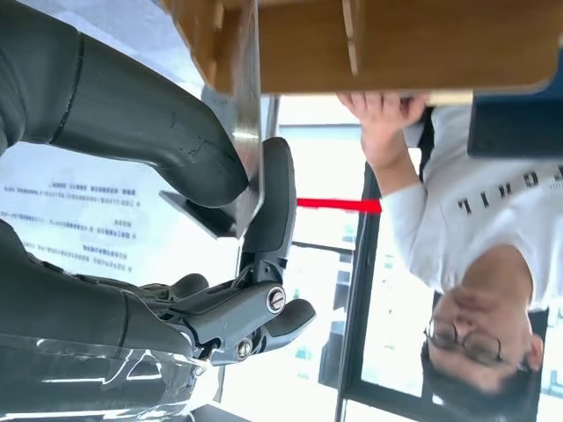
Seen from the camera, the surface at column 312, row 271 lies at a depth of 4.10 m.
The estimated depth of the surface at column 88, row 183 from the camera is 3.77 m.
The depth of the surface at column 339, row 136 is 3.86 m.
